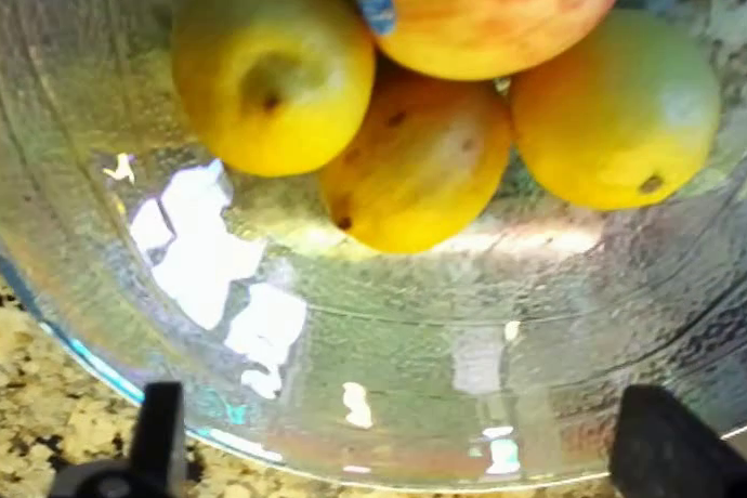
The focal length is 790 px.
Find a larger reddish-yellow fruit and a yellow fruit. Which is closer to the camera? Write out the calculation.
Larger reddish-yellow fruit: pixel (473, 17), depth ≈ 19.9 cm
Yellow fruit: pixel (618, 104), depth ≈ 22.9 cm
Compare the depths: 19.9 < 22.9
Closer to the camera: larger reddish-yellow fruit
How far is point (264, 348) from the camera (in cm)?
30.2
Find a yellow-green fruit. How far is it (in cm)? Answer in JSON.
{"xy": [410, 182], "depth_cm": 24.9}
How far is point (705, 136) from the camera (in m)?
0.234
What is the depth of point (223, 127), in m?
0.229
